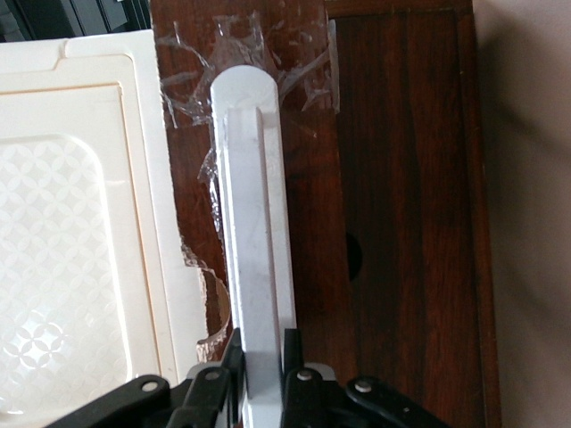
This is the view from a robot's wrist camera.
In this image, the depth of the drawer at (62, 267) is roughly 0.25 m.
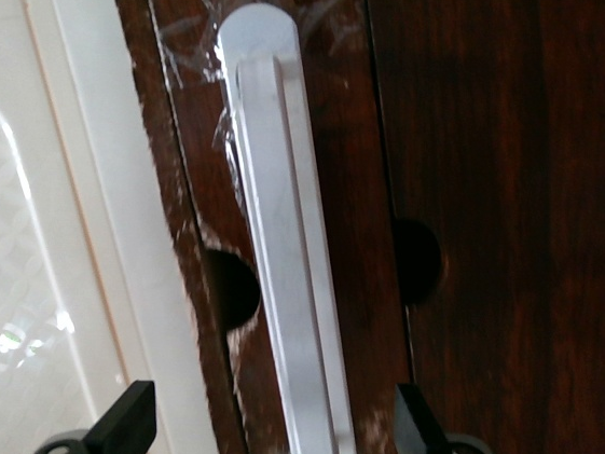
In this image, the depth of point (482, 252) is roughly 0.18 m.
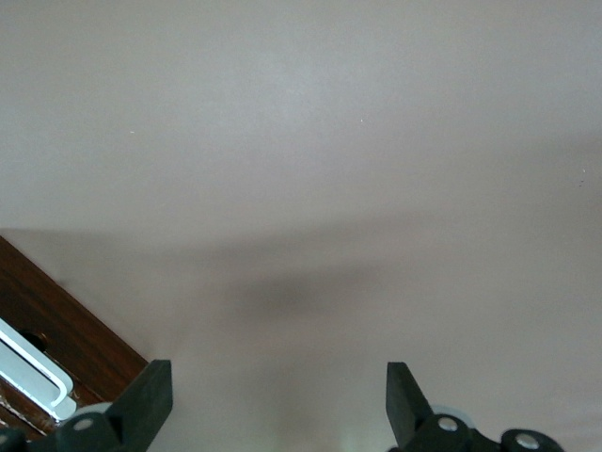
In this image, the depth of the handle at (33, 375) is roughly 0.42 m.
